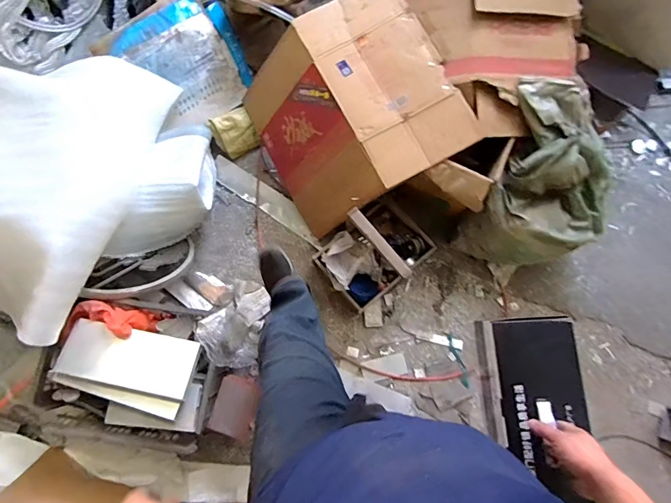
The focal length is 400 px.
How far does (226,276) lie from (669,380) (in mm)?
1561

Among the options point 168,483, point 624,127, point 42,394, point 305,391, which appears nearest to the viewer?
point 305,391

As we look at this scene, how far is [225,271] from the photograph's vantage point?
1.453 m

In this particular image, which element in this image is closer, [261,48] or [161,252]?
[161,252]

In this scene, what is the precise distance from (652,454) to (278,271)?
1.374 m

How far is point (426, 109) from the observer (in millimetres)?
1238

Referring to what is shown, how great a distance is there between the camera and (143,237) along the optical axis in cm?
122.8

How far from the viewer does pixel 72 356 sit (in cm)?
106.4

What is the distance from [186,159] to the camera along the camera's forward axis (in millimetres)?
1217

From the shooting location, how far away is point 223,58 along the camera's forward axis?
1.485 metres

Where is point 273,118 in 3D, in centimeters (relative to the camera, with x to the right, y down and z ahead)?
(-22.4, -47.5, 141.0)

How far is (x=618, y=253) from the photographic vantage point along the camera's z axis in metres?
1.573

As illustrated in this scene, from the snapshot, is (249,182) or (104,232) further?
(249,182)

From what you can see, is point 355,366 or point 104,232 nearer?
point 104,232

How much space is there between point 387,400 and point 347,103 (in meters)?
0.969

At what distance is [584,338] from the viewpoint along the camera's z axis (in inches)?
58.33

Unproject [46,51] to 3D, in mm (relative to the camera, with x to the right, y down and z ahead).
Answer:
(-1019, -707, 1335)

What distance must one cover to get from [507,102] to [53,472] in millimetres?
1797

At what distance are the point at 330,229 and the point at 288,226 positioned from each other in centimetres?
17.1

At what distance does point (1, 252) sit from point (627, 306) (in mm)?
2004

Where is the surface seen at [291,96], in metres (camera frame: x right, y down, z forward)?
(-0.152, -0.521, 1.334)

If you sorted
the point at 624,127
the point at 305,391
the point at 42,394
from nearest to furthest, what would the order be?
the point at 305,391 → the point at 42,394 → the point at 624,127

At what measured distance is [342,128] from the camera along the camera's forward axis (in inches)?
49.09
